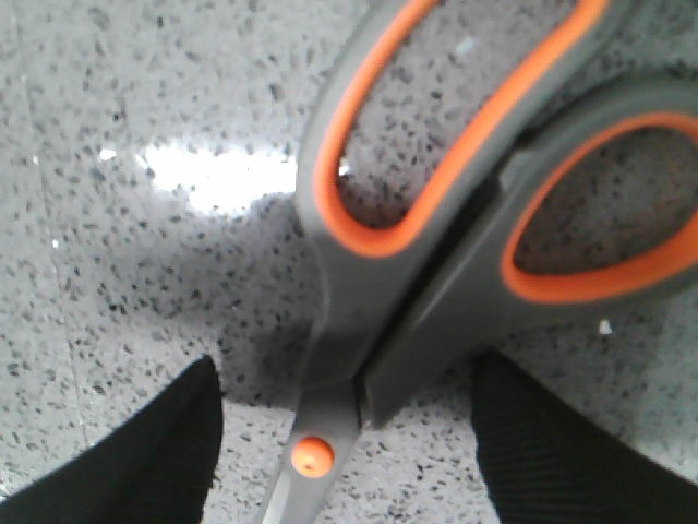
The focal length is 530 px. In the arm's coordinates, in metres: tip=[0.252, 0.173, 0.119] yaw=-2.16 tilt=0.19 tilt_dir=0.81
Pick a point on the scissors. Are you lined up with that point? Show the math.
Scissors: pixel (420, 289)
Going straight down, the gripper lands at: (356, 395)
Error right in the image ≈ 0.014 m
Error up in the image ≈ 0.025 m
Image right, in the arm's axes = (cos(yaw), sin(yaw)) = (cos(-2.16), sin(-2.16)) = (-0.556, -0.831)
Image up, in the arm's axes = (-sin(yaw), cos(yaw)) = (0.831, -0.556)
Move = error right · image right + error up · image up = 0.014 · (-0.556, -0.831) + 0.025 · (0.831, -0.556) = (0.013, -0.026) m
Target = tip + move = (0.252, 0.173) + (0.013, -0.026) = (0.265, 0.147) m
Length of the move = √(0.013² + (-0.026)²) = 0.029 m
Lined up (within 0.02 m)? 0.029 ≥ 0.02, so no
